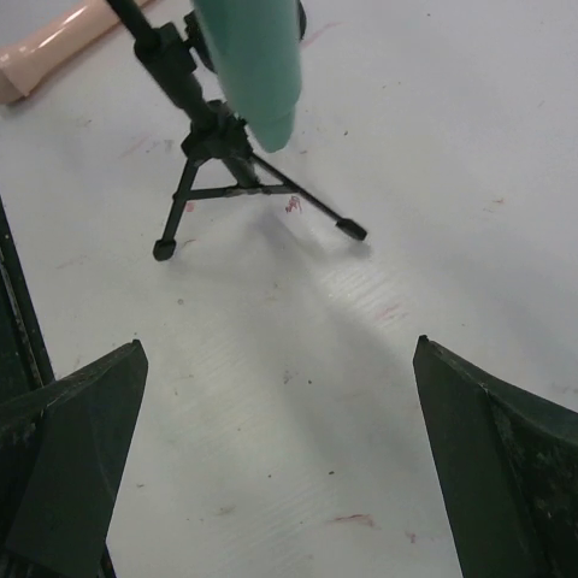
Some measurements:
TCP lateral offset to the tripod leg at column 165, row 246 = left by 94 millimetres
TCP to the tripod leg at column 165, row 246 along tool axis = 178 millimetres
